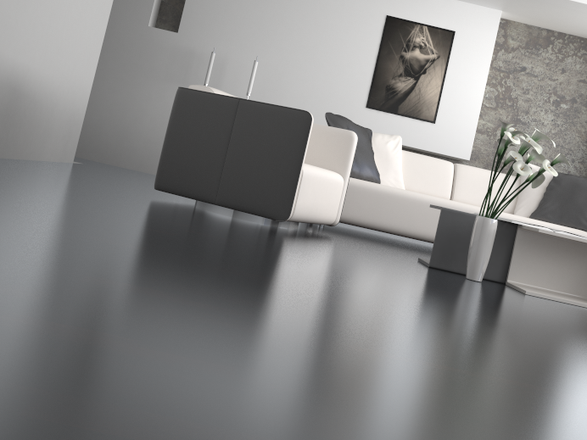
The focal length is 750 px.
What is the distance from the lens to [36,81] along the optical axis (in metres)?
5.06

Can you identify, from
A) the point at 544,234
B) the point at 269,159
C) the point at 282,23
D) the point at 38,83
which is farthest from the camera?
the point at 282,23

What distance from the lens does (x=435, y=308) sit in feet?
7.59

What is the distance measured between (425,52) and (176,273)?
629 centimetres

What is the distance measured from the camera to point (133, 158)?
25.4ft

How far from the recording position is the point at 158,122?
25.3 feet

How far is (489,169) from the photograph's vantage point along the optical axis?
26.2 feet

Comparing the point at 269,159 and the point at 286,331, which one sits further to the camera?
the point at 269,159

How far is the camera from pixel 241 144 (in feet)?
13.5

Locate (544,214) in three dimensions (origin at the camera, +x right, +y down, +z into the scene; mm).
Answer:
(1923, -37, 5662)

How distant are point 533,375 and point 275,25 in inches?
257

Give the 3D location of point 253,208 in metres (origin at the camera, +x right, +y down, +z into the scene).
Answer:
(-0.22, -0.07, 4.08)

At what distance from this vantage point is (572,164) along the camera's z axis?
798 cm

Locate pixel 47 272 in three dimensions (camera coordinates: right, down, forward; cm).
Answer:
(-49, 10, 155)

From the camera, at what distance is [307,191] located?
4125 mm

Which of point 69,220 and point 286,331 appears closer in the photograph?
point 286,331

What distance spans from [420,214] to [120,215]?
2.82m

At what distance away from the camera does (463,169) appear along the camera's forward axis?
19.5 feet

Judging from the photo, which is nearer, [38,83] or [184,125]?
[184,125]

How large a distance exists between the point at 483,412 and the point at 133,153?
6.88 metres

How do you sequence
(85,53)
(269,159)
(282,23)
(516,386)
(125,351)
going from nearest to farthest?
(125,351), (516,386), (269,159), (85,53), (282,23)

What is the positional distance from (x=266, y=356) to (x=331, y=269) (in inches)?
58.9

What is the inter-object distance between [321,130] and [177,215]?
147cm
